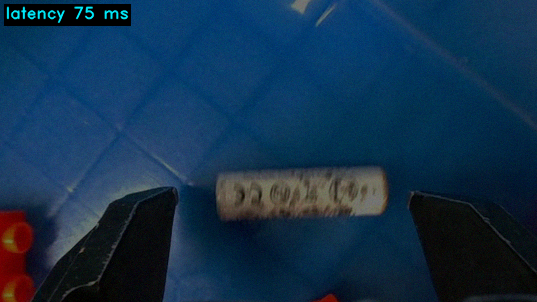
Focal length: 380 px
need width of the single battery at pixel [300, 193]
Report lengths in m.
0.013 m.
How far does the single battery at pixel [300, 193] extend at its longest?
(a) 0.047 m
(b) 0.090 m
(a) 0.047 m
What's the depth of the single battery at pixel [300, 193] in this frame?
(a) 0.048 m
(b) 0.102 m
(b) 0.102 m
